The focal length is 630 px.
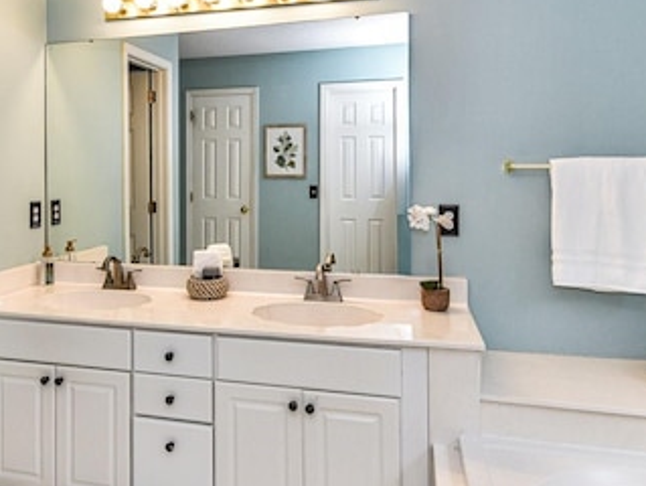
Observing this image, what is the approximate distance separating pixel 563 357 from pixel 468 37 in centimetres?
124

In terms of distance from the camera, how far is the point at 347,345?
2.09 metres

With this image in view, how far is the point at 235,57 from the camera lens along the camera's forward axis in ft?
8.57

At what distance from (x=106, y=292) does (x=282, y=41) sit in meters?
1.30

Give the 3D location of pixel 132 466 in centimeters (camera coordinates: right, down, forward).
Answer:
(-68, 78, 225)

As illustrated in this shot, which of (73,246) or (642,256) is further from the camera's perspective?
(73,246)

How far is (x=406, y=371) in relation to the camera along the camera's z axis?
6.82ft

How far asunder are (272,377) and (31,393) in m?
0.93

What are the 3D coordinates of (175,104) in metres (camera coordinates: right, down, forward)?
(-0.66, -0.61, 2.68)

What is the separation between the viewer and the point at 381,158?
2.56m

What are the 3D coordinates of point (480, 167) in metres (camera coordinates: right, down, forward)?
(0.59, -0.30, 2.53)

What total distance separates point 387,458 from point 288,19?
1.68 metres

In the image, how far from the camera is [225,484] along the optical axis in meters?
2.20

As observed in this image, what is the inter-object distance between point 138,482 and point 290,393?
2.15ft

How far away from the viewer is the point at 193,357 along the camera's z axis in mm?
2176

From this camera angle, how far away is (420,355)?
2.07 m

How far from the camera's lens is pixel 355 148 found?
2564 mm

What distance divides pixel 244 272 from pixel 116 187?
0.72 metres

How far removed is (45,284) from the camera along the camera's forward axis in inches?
108
